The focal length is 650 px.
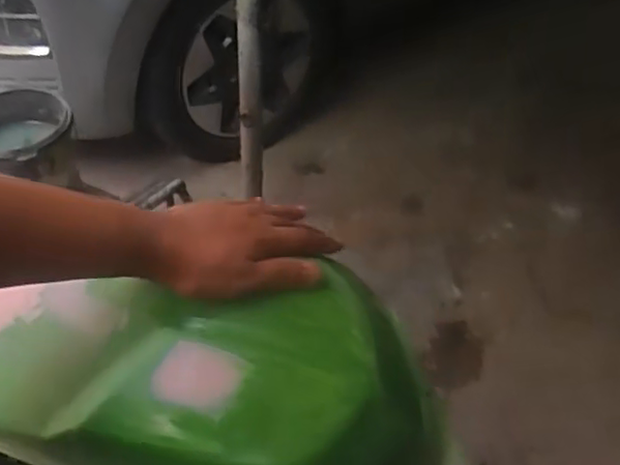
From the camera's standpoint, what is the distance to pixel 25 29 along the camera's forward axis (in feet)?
5.783

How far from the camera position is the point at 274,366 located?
17.99 inches

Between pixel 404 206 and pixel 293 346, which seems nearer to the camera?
pixel 293 346

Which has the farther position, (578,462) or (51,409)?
(578,462)

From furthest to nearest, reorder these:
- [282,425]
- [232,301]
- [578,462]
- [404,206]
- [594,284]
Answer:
1. [404,206]
2. [594,284]
3. [578,462]
4. [232,301]
5. [282,425]

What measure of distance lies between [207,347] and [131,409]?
7.1 cm

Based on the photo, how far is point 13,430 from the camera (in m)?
0.487

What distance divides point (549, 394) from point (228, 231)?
1326mm

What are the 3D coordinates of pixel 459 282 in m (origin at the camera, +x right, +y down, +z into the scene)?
(0.402, 0.137, 1.805)

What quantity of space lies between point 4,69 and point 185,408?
67.90 inches

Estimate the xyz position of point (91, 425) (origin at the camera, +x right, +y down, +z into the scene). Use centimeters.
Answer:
(-16.0, 14.1, 46.3)

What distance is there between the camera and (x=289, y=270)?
1.626 feet

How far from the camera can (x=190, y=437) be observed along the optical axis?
0.448 metres

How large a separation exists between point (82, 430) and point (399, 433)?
0.756ft

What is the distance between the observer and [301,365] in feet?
1.510

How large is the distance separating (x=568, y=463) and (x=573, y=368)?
0.876ft

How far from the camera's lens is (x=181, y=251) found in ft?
1.517

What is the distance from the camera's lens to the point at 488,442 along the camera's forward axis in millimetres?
1491

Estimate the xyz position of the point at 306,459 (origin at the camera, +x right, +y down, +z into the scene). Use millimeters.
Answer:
(-2, 157, 445)

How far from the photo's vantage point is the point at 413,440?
1.583ft

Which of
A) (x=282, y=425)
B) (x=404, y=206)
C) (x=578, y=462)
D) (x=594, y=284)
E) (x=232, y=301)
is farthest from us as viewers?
(x=404, y=206)

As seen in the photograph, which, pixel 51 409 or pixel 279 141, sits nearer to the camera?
pixel 51 409

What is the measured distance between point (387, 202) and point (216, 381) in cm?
181.0
